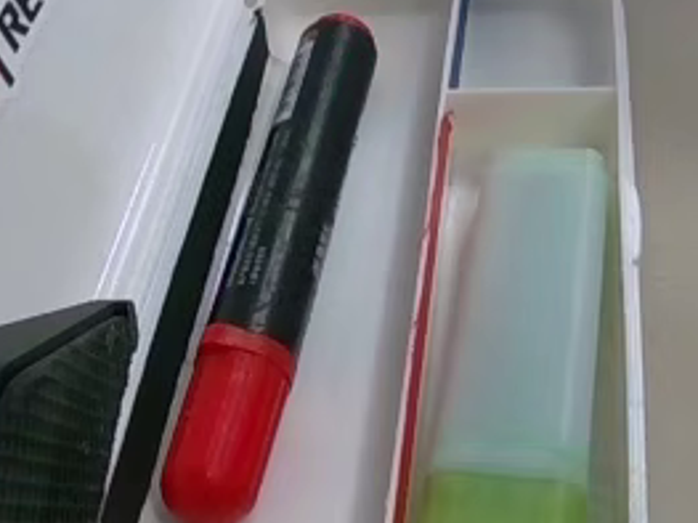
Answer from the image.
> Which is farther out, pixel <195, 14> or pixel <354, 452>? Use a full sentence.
Looking at pixel <195, 14> and pixel <354, 452>, the one further back is pixel <195, 14>.
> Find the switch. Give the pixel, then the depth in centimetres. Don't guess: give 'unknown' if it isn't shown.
unknown
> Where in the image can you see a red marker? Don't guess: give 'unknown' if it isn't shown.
<269, 274>
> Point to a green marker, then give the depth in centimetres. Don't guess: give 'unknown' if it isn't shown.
<500, 460>, 17 centimeters
